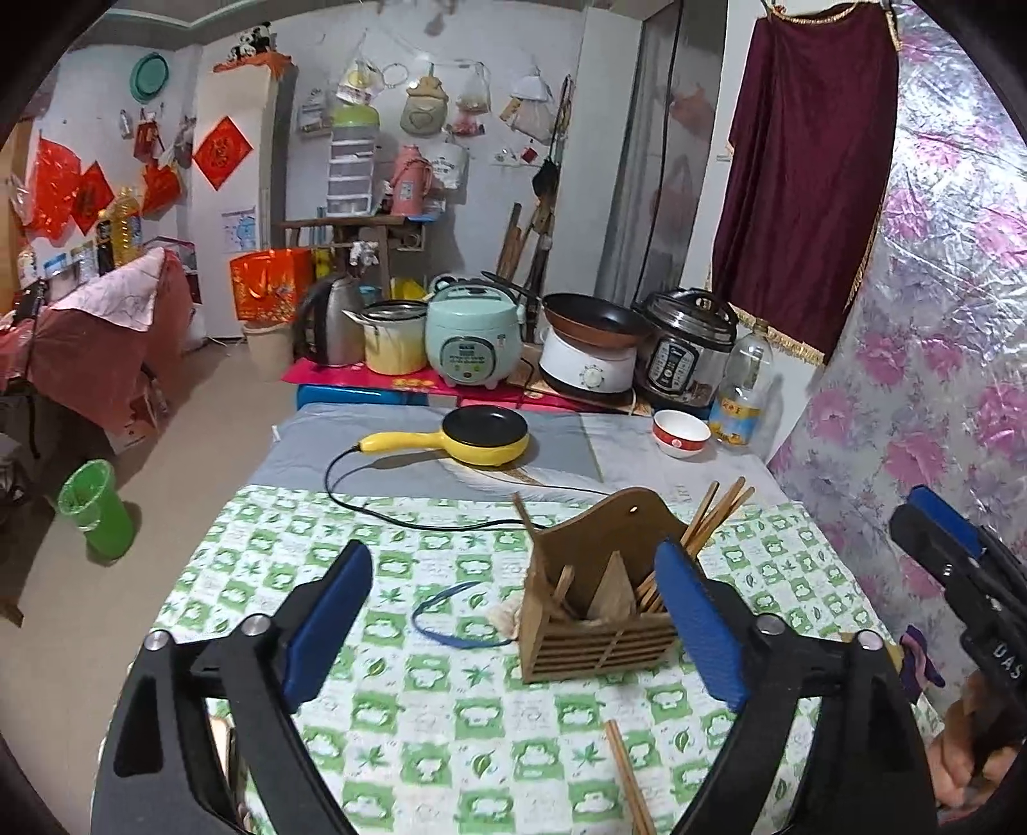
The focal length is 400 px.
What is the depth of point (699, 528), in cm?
30.3
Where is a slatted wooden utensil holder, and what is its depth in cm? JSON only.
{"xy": [633, 520], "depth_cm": 29.4}
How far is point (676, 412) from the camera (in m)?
0.768
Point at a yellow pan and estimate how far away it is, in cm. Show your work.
Pixel: (479, 436)
Endpoints: (368, 435), (529, 435)
Apparent size = 529 − 368 = 161 px
True size ≈ 26.0 cm
Distance = focal length × true size / apparent size = 400 × 26.0 / 161 = 64.6 cm
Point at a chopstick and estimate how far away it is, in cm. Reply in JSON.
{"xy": [615, 743], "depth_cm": 26.5}
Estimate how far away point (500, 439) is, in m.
0.634
